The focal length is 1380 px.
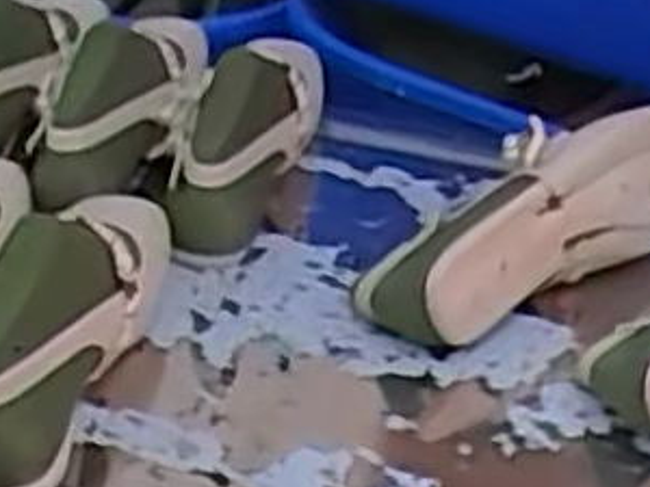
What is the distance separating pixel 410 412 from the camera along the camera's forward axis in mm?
681

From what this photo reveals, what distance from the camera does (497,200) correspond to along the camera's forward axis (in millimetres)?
732

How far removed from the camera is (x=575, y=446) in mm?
663

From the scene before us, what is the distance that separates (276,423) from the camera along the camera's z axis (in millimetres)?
667

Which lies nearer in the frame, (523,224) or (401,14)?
(523,224)

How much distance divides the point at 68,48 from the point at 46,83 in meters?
0.05

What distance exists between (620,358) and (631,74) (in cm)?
40.4

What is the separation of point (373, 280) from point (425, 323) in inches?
1.85

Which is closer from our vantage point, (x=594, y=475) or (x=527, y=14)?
(x=594, y=475)

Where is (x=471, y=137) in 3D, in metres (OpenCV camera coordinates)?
(0.102, -0.073, 0.960)

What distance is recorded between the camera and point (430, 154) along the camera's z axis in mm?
943

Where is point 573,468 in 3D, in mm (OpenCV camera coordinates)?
(119, 108, 653)

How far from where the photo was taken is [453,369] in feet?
2.34

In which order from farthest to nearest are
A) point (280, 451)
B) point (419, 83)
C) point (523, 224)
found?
point (419, 83) > point (523, 224) > point (280, 451)

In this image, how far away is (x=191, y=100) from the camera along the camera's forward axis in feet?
2.85

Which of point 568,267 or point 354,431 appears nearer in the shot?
point 354,431

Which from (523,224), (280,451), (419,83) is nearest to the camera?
(280,451)

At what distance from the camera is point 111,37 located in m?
0.86

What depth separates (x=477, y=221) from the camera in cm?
72.4

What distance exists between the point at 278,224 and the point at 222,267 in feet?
0.32

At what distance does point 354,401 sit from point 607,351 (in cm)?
12.9

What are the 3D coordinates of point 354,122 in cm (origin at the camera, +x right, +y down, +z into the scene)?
(2.2, -8.9, 101.9)

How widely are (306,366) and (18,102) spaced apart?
0.31 m
